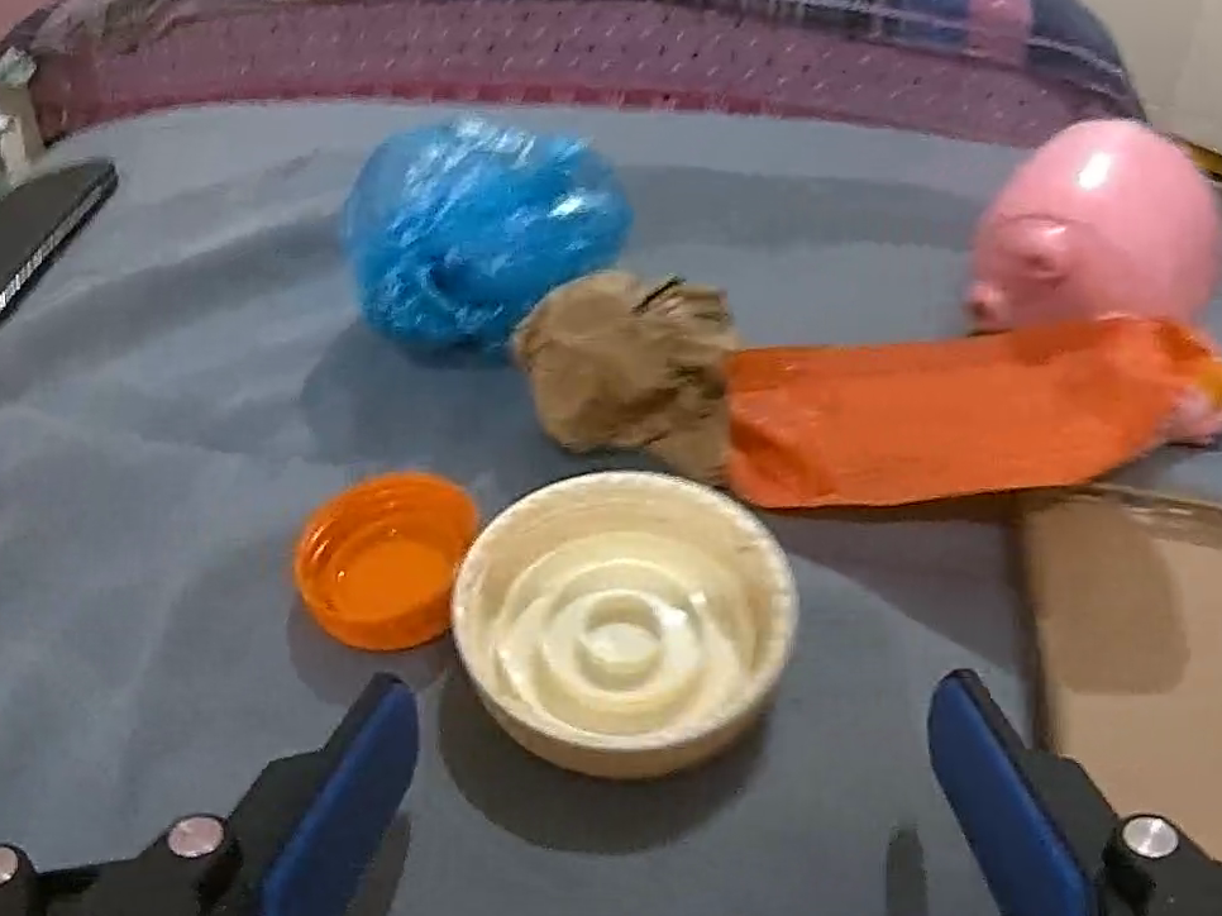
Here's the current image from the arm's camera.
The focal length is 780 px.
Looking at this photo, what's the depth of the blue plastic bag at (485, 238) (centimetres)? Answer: The blue plastic bag at (485, 238) sits about 18.2 cm away.
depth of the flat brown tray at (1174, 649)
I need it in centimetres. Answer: The camera is 14.5 cm from the flat brown tray at (1174, 649).
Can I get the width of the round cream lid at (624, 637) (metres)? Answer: Maybe 0.060 m.
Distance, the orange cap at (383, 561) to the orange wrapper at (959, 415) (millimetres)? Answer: It comes to 131 mm.
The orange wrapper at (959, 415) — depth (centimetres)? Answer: 17.1 cm.
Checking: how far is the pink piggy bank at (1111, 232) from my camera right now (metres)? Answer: Roughly 0.177 m.
